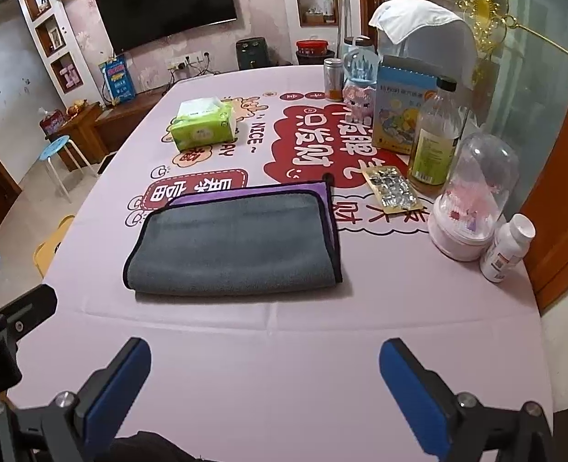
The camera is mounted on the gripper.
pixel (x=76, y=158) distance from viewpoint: 79.9 in
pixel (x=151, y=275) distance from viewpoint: 13.9 in
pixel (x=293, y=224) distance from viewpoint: 16.0 in
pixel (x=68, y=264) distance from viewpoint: 16.6 in
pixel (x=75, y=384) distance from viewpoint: 10.8 in
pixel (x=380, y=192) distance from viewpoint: 17.3 in
